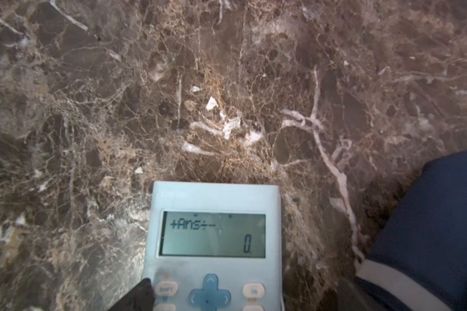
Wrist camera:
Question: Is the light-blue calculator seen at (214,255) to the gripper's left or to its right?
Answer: From what I can see, left.

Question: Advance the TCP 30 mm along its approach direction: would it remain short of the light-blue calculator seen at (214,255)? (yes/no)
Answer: no

